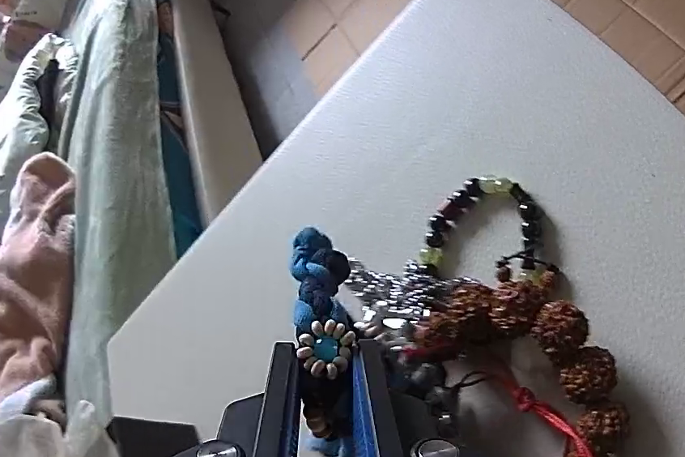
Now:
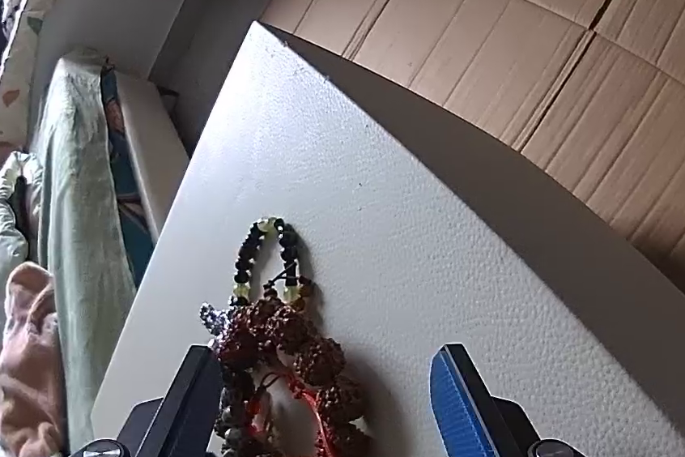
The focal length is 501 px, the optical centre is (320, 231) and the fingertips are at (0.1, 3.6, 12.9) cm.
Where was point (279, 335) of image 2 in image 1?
[561, 336]
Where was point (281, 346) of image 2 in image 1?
[553, 350]
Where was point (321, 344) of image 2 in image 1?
[606, 357]
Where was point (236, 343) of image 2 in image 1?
[454, 329]
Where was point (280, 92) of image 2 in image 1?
[516, 34]
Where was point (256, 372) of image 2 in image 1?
[455, 367]
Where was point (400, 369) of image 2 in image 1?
[678, 397]
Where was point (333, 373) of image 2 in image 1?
[609, 393]
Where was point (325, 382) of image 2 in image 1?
[602, 402]
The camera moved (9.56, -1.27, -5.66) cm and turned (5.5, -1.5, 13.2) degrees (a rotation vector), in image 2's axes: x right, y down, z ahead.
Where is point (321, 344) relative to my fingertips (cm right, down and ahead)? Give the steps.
Same point in image 1: (606, 357)
Lens distortion: too large to triangulate
Depth by eye ≈ 17.9 cm
Right of the camera = (x - centre x) · depth / focal length = (321 - 320) · 17.9 / 501 = 0.0 cm
Down from the camera = (y - centre y) · depth / focal length = (344 - 231) · 17.9 / 501 = 4.0 cm
Offset = (right, down, depth) - fingertips = (0.0, 4.0, 17.9) - (0.1, 3.6, 12.9) = (-0.1, 0.4, 5.0) cm
Between the fingers? no
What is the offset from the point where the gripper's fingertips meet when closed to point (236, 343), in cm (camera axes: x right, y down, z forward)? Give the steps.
Same point in image 1: (454, 329)
Lens distortion: small
Corrected for the turn = (454, 329) rotated by (-5.5, 1.5, -13.2) degrees = (496, 345)
Disparity in x = 496 - 236 = 260 px
Pixels from centre = 496 - 320 = 176 px
Depth = (focal length · move right - pixels from centre · move ahead) / disparity = (501 · 9.56 - 176 · (-5.66)) / 260 = (4789.56 - (-996.16)) / 260 = 5785.72 / 260 = 22.3 cm
Right of the camera = (x - centre x) · depth / focal length = (236 - 320) · 22.3 / 501 = -3.7 cm
Down from the camera = (y - centre y) · depth / focal length = (343 - 231) · 22.3 / 501 = 5.0 cm
Offset = (right, down, depth) - fingertips = (-3.7, 5.0, 22.3) - (0.1, 3.6, 12.9) = (-3.8, 1.4, 9.4) cm
Between the fingers? no
